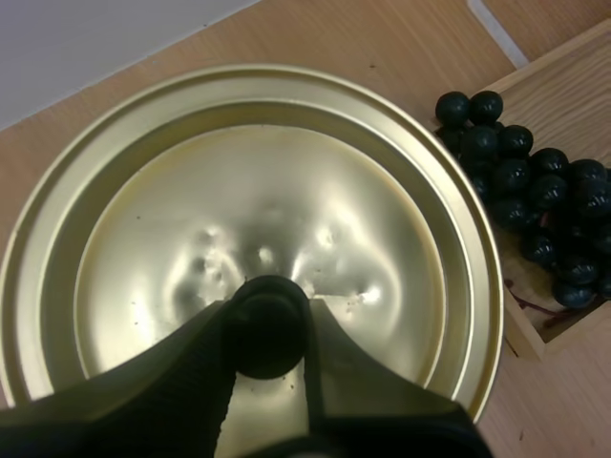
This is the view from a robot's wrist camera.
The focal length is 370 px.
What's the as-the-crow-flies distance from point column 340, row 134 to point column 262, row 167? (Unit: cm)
3.7 cm.
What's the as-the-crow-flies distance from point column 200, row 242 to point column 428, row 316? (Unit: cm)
10.3 cm.
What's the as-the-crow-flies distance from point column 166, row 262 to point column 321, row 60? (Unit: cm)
18.9 cm.
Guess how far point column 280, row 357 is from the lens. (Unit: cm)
11.5 cm.
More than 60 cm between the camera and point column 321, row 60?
No.
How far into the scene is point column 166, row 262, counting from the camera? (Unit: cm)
15.6 cm.
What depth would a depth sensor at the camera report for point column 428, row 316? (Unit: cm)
16.2 cm.
